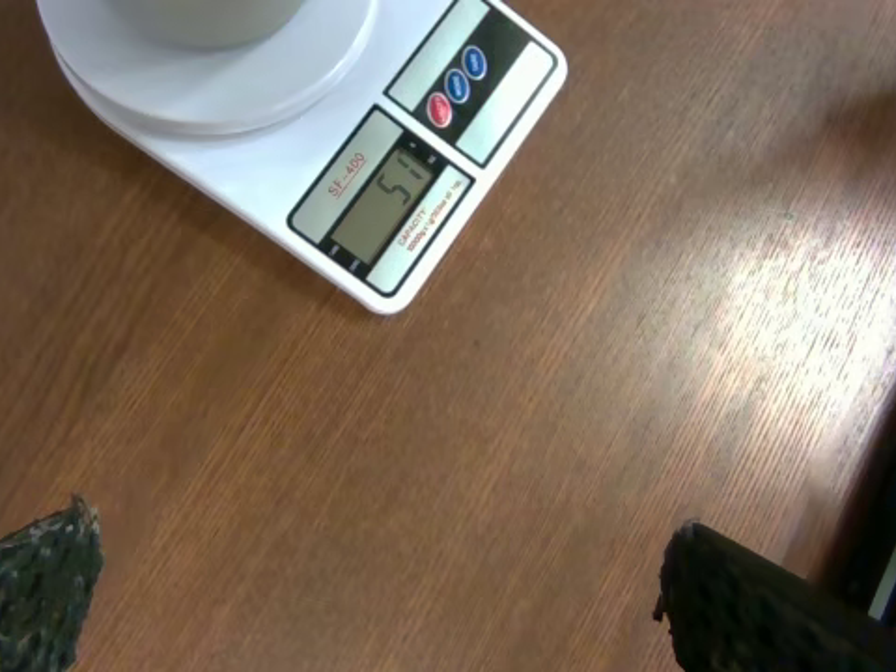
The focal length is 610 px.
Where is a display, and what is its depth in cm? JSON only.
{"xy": [400, 183], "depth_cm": 26.5}
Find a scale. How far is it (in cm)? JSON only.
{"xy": [346, 127], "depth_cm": 26.3}
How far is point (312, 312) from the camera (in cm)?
27.2
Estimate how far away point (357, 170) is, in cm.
26.2
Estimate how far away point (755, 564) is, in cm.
7.9
